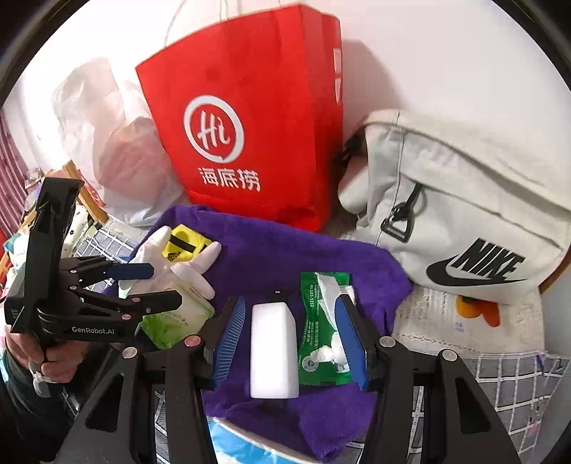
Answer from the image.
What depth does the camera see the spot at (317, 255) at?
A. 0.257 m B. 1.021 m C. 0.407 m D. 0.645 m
A.
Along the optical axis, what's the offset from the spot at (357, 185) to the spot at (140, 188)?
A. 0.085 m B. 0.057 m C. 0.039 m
B.
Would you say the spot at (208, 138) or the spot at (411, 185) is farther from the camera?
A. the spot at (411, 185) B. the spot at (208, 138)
B.
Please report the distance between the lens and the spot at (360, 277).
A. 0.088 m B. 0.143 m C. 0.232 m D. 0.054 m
C.
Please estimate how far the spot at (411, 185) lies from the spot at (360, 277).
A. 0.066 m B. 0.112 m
B.
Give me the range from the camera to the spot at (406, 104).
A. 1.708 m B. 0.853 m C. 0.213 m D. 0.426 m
C.
